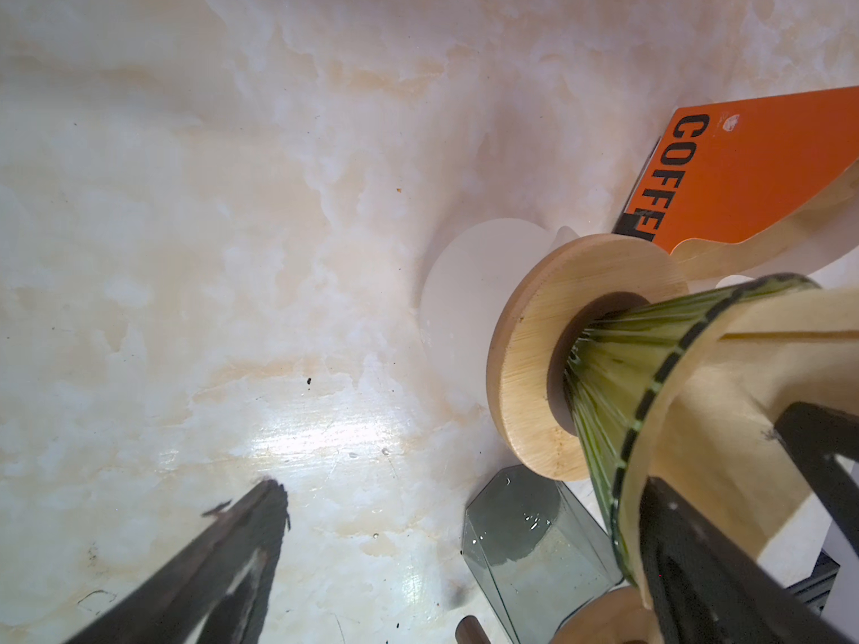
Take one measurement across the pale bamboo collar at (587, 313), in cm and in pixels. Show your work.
True size: about 8.9 cm
Opposite edges: (513, 451), (629, 238)
Size in pixels = sqrt((629 - 513)^2 + (451 - 238)^2) = 243 px
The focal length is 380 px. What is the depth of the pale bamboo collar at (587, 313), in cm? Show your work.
Depth = focal length * true size / size in pixels = 380 * 8.9 / 243 = 13.9 cm
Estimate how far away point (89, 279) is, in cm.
16.3
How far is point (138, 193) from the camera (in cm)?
16.2
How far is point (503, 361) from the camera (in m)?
0.135
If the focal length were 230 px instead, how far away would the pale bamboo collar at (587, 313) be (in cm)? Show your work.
Depth = focal length * true size / size in pixels = 230 * 8.9 / 243 = 8.4 cm
